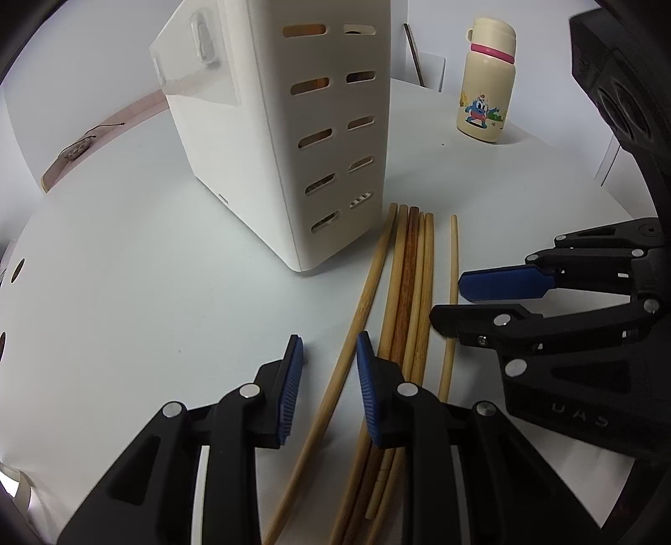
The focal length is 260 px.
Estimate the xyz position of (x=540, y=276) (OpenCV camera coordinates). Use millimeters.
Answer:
(97, -2, 91)

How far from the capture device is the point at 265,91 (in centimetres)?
6.8

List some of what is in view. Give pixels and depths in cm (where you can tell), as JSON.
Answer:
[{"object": "cartoon bottle", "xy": [486, 80]}, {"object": "outermost chopstick", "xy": [360, 310], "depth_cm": 13.9}, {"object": "slotted white utensil holder", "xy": [293, 139], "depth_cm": 8.7}, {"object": "white table", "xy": [125, 268], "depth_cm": 17.0}]

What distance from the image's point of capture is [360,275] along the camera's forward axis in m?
0.156

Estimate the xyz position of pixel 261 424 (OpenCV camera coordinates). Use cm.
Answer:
(-2.1, 4.3, 6.7)

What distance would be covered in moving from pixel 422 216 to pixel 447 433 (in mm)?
159

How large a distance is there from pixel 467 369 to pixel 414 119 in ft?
1.207

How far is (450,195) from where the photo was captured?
20.5 centimetres

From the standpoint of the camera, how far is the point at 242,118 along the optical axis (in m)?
0.083

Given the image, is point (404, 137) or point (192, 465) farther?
point (404, 137)

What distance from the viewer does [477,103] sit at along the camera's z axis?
9.87 inches

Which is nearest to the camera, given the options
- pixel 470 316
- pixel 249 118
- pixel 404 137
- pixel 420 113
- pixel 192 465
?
pixel 192 465

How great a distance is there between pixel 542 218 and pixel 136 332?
1.196ft

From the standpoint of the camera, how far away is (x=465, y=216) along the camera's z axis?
0.187 m

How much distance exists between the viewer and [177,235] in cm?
18.8

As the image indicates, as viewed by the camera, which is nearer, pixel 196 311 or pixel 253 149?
pixel 253 149

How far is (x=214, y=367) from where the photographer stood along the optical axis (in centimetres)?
12.4

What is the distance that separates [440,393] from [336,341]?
6.0cm
